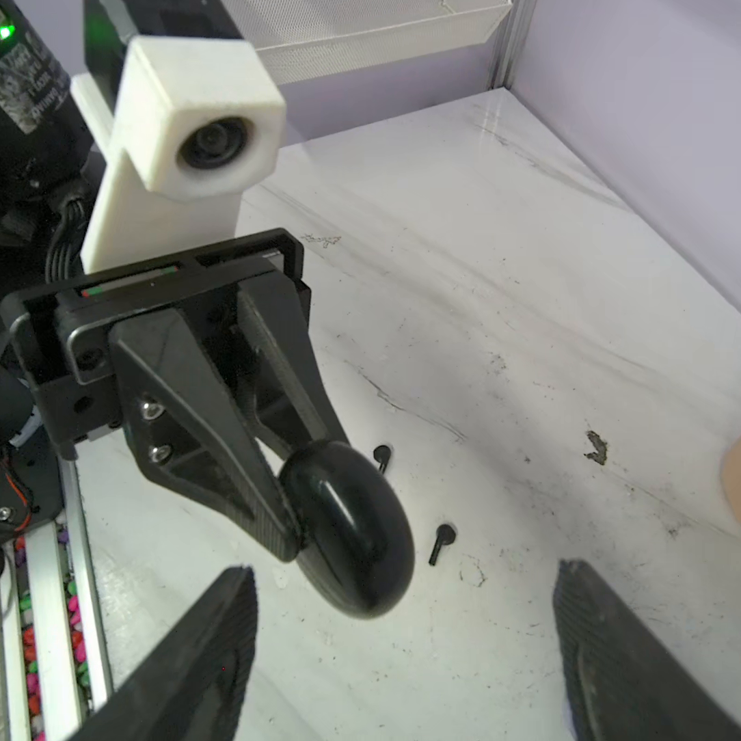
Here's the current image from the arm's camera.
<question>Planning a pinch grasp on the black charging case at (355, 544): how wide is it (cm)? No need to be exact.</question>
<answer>About 3 centimetres</answer>
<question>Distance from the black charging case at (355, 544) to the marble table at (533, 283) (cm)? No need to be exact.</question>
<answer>About 48 centimetres</answer>
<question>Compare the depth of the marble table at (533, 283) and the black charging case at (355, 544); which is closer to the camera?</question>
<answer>The black charging case</answer>
